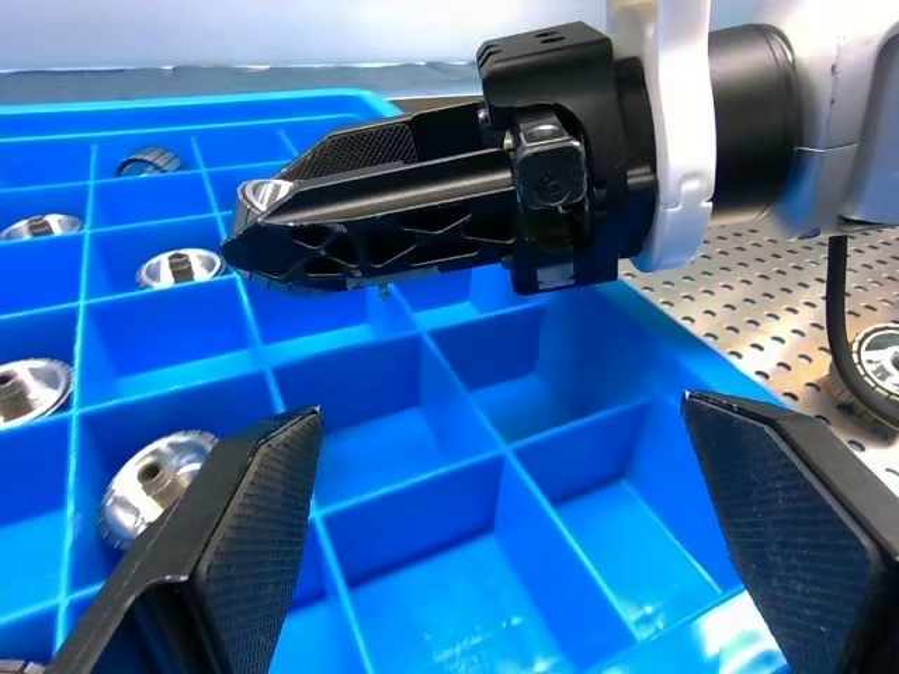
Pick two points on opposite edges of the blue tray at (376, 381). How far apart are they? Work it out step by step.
Actual size ≈ 18.9 cm
Edges: (76, 381), (749, 381)
Size in pixels = 749 - 76 = 673 px
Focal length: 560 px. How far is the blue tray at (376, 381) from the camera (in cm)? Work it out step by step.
Distance from the camera = focal length × actual size / size in pixels = 560 × 18.9 / 673 = 15.7 cm
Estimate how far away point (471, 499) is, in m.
0.164
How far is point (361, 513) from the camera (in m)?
0.147
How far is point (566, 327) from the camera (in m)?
0.204
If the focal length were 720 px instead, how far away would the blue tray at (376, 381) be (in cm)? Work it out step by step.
Distance from the camera = focal length × actual size / size in pixels = 720 × 18.9 / 673 = 20.2 cm
